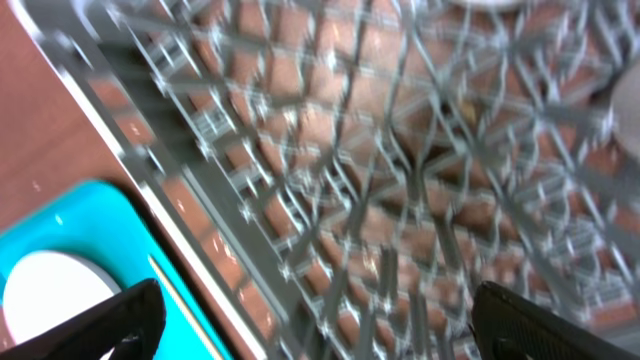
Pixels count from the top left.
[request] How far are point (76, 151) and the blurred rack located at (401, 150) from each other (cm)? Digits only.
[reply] 36.0
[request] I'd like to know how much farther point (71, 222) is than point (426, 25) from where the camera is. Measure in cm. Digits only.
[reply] 16.0
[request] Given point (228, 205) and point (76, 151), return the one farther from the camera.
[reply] point (76, 151)
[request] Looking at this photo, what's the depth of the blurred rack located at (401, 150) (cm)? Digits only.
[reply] 26.9
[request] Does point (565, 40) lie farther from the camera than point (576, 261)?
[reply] No
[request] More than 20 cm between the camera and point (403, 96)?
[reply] Yes
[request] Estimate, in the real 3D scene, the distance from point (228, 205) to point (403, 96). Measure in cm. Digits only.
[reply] 17.8
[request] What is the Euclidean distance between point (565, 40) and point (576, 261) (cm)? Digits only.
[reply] 17.1
